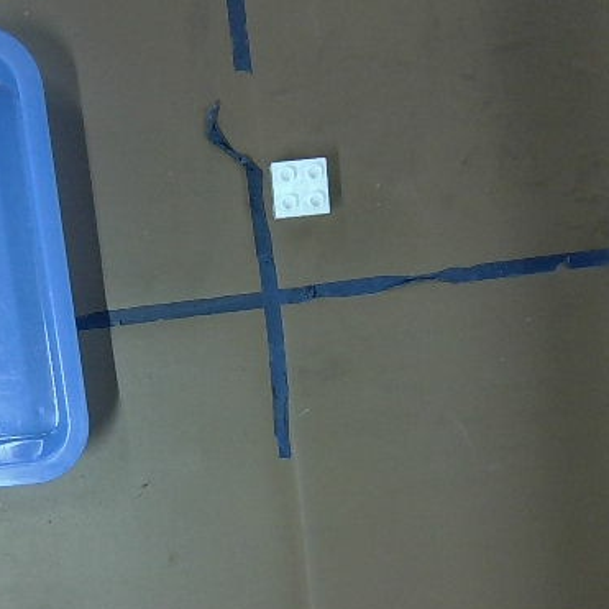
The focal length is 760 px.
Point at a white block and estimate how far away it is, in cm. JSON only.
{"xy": [297, 183], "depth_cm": 43.7}
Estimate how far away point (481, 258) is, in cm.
46.0
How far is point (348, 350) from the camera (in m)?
0.471
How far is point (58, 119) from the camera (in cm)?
45.4
